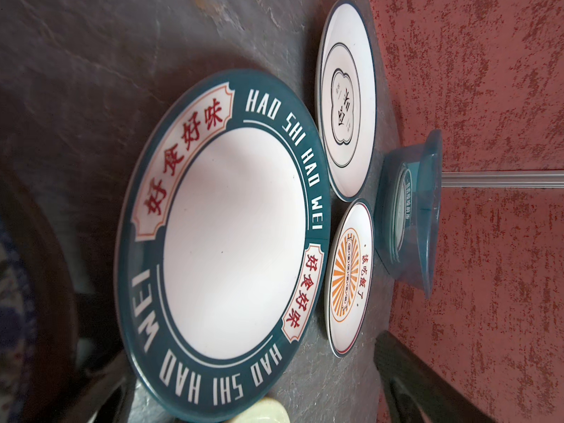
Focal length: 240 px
For this image, determine the depth of the point at column 207, row 108.
(1) 4.1 inches
(2) 15.4 inches
(3) 7.9 inches
(1) 4.1 inches
Check whether the distance from the camera to the point at column 318, row 275 is below 10 inches.
(1) Yes
(2) No
(1) Yes
Estimate how far from the lens the point at column 469, row 93 is.
(1) 13.6 inches
(2) 9.5 inches
(3) 19.4 inches
(4) 6.6 inches
(3) 19.4 inches
Quick one: depth of the point at column 90, row 72?
(1) 3.0 inches
(2) 5.2 inches
(1) 3.0 inches
What is the distance between the camera and the point at column 78, row 71?
(1) 2.9 inches
(2) 1.9 inches
(1) 2.9 inches
Is the gap between the camera and the point at column 152, row 381 smaller than 7 inches?
(1) No
(2) Yes
(2) Yes
How far apart are the point at column 318, row 275 and the point at column 78, row 71 in real space, point to point?
(1) 12.0 inches
(2) 7.9 inches
(2) 7.9 inches
